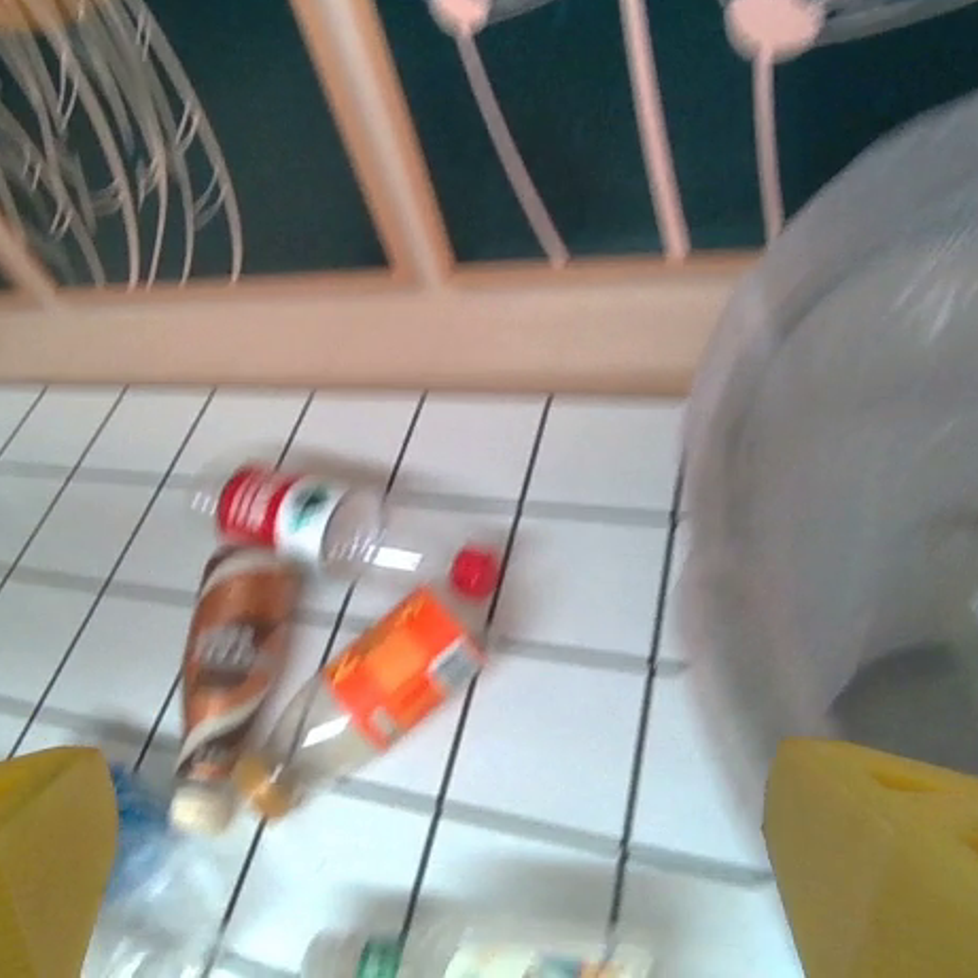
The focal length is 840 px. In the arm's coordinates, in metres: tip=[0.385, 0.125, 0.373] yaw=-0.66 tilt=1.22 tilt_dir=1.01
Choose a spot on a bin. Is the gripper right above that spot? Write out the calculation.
Bin: at (930, 448)
Spot straight below the gripper: below the image
Gap right in the image ≈ 0.134 m
Gap up in the image ≈ 0.161 m
Image right, in the arm's axes = (cos(yaw), sin(yaw)) = (cos(-0.66), sin(-0.66)) = (0.790, -0.613)
Image up, in the arm's axes = (-sin(yaw), cos(yaw)) = (0.613, 0.790)
Move = gap right × image right + gap up × image up = 0.134 × (0.790, -0.613) + 0.161 × (0.613, 0.790) = (0.205, 0.045) m
Target = tip + move = (0.385, 0.125) + (0.205, 0.045) = (0.590, 0.170) m
Length of the move = √(0.205² + 0.045²) = 0.210 m
Lined up (within 0.02 m)? 0.210 ≥ 0.02, so no
